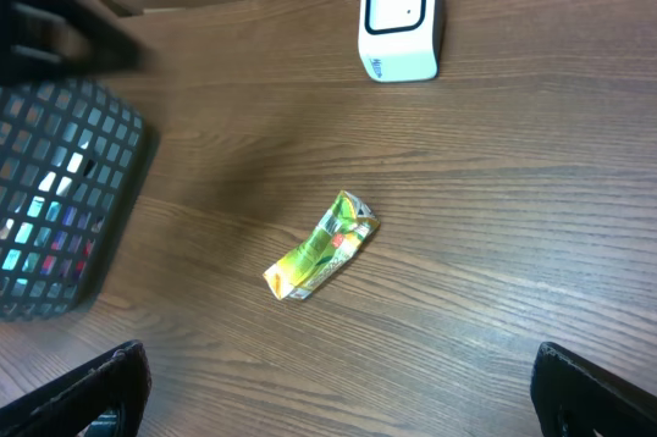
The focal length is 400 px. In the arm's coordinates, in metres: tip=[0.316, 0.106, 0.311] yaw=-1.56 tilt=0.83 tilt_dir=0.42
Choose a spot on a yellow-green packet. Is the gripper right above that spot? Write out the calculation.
Yellow-green packet: at (305, 267)
Spot straight below the gripper: (476, 351)
Offset right in the image ~ -0.160 m
Offset up in the image ~ 0.083 m
Image right, in the arm's axes = (cos(yaw), sin(yaw)) = (cos(-1.56), sin(-1.56)) = (0.011, -1.000)
Image up, in the arm's axes = (-sin(yaw), cos(yaw)) = (1.000, 0.011)
Move = offset right * image right + offset up * image up = -0.160 * (0.011, -1.000) + 0.083 * (1.000, 0.011) = (0.081, 0.161) m
New position = tip + move = (0.316, 0.106) + (0.081, 0.161) = (0.397, 0.267) m
Distance to move = sqrt(0.081**2 + 0.161**2) = 0.180 m
Lined up (within 0.02 m)? 0.180 >= 0.02, so no
